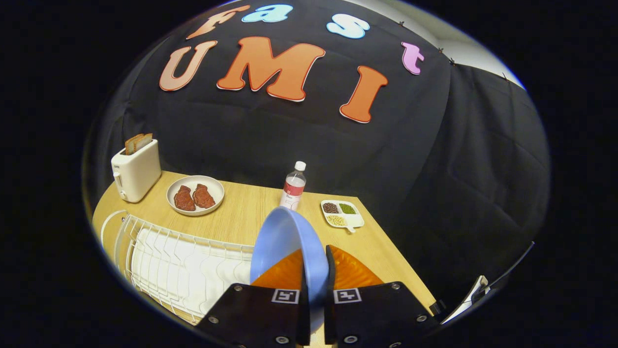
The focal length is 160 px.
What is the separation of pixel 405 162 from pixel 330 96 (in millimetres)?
497

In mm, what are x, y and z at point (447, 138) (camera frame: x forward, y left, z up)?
(575, -701, 225)

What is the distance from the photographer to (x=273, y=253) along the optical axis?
0.21 m

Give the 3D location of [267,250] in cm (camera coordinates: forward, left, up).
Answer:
(21.8, 6.5, -13.5)

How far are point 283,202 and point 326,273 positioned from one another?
0.37 meters

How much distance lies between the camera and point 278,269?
0.09 meters

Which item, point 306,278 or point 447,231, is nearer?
point 306,278

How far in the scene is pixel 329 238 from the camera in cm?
41.5

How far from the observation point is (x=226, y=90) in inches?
17.63

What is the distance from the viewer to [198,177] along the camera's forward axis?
0.46 metres

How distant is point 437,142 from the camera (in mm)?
630

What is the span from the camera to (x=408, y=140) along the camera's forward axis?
654 mm

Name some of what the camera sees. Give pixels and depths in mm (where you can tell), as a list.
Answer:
- clear water bottle (293, 187)
- pale blue plate (286, 243)
- round dish (195, 195): 394 mm
- white wire dish rack (178, 263)
- cream toaster (137, 169)
- light wooden desk (252, 206): 468 mm

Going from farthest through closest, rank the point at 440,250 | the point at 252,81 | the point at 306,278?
the point at 440,250 > the point at 252,81 > the point at 306,278

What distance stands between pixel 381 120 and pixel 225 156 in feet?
2.16

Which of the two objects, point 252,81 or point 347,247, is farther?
point 252,81

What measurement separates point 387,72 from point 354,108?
0.28 m

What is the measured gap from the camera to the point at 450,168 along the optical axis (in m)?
0.56
